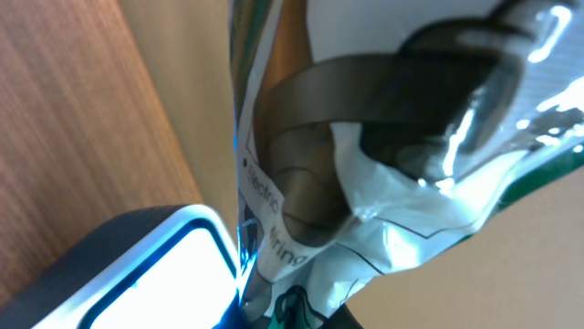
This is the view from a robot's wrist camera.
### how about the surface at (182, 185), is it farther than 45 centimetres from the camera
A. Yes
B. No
B

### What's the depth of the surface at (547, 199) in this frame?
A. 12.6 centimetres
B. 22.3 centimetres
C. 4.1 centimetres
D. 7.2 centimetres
B

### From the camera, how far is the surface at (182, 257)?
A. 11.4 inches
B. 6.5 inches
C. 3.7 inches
B

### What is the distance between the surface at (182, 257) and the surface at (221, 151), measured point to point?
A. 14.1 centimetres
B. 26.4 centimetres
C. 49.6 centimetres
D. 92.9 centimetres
A

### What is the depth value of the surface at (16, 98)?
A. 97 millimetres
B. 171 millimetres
B

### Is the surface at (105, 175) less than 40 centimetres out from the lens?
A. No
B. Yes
B

